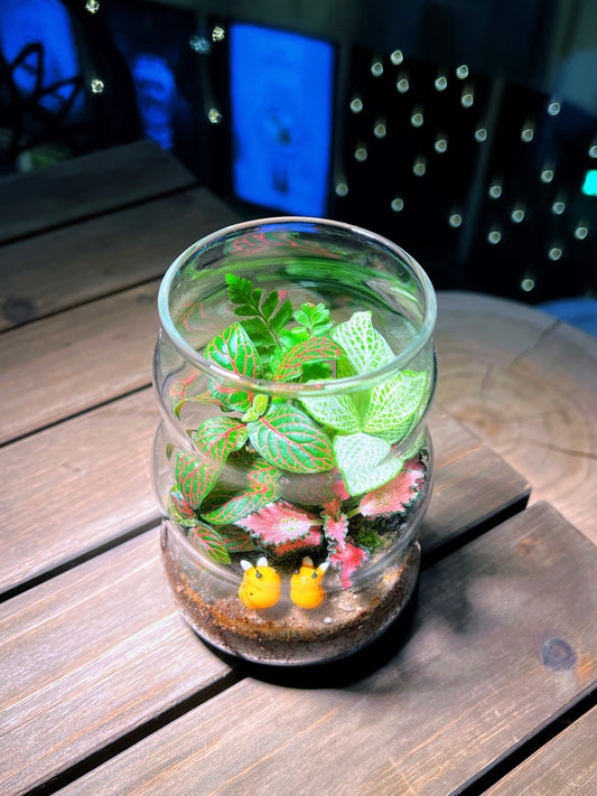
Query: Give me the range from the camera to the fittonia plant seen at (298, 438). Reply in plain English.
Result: Seen from the camera, the fittonia plant seen at (298, 438) lies at a depth of 32.8 cm.
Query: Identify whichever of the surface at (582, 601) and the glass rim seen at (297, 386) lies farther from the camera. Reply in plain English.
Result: In this photo, of the surface at (582, 601) and the glass rim seen at (297, 386), the more distant one is the surface at (582, 601).
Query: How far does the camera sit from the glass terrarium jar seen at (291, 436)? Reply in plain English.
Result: Along the camera's viewing axis, the glass terrarium jar seen at (291, 436) is 32.8 cm out.
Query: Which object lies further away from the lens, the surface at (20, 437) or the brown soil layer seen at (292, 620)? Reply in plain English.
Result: Ranking the surface at (20, 437) and the brown soil layer seen at (292, 620) by depth, the farther comes out as the surface at (20, 437).
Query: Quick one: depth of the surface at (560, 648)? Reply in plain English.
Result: The surface at (560, 648) appears at a camera distance of 37.7 cm.
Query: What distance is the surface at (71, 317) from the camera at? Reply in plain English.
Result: Judging by eye, the surface at (71, 317) is 49.9 cm from the camera.
